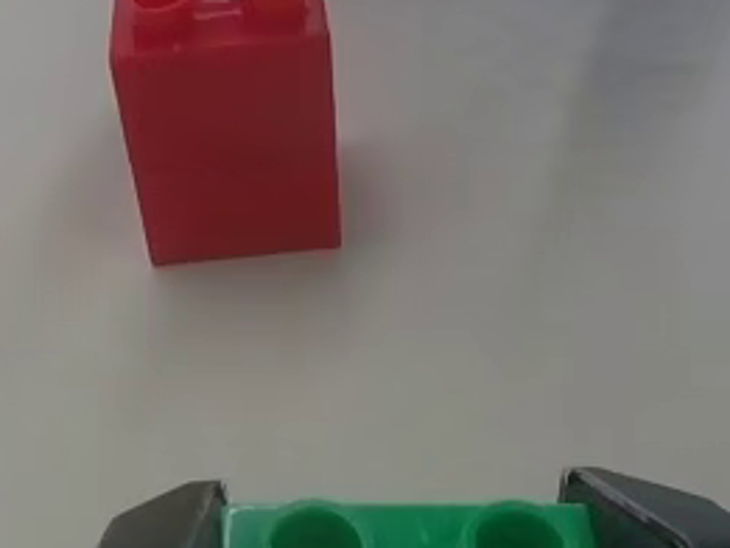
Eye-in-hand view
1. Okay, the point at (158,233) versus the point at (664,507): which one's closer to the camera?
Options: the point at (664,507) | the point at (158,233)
the point at (664,507)
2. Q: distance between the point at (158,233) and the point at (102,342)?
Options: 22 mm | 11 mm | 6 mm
22 mm
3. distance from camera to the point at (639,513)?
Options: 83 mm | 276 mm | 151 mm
83 mm
